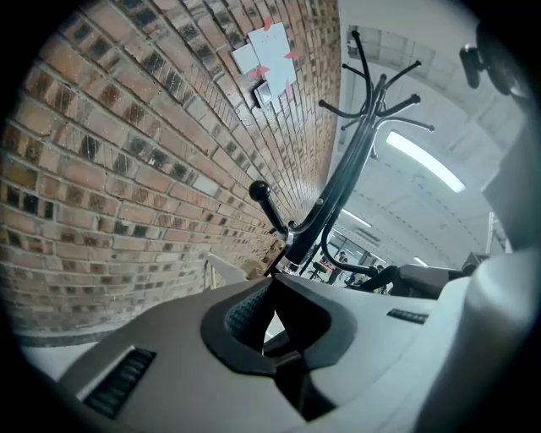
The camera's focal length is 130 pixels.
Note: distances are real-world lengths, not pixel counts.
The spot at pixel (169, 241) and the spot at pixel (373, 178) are 311.1 cm apart.
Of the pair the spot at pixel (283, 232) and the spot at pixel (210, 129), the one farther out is the spot at pixel (210, 129).
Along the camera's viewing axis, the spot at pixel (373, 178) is 213.7 cm out.
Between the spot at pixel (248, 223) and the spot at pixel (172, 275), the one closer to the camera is the spot at pixel (172, 275).
